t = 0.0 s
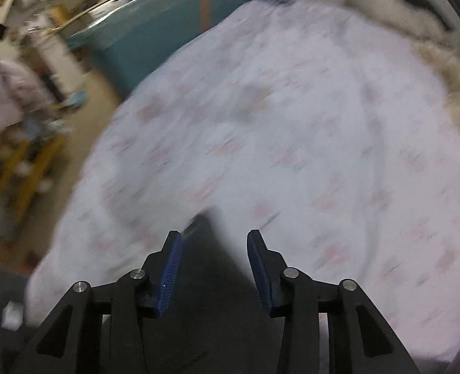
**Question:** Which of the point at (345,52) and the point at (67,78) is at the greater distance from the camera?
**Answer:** The point at (67,78)

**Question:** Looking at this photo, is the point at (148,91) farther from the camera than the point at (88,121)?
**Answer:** Nope

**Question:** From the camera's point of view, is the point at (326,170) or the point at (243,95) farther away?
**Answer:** The point at (243,95)

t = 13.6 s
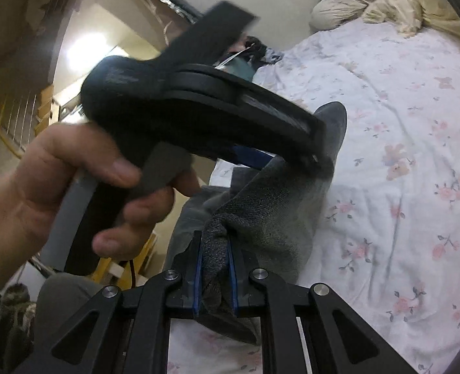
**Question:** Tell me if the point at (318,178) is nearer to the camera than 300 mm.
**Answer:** Yep

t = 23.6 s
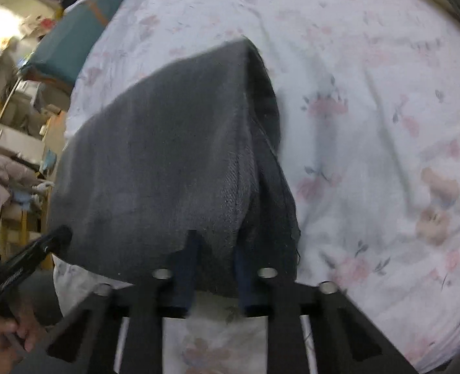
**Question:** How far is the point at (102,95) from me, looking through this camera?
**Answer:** 325 mm

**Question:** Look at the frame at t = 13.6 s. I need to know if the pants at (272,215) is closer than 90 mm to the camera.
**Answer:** Nope

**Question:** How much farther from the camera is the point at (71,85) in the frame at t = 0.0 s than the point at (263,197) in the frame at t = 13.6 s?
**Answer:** 1284 mm

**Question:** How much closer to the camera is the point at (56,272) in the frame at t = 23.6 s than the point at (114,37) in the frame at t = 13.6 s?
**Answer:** 1803 mm

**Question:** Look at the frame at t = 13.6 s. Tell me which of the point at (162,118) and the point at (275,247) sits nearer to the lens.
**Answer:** The point at (162,118)

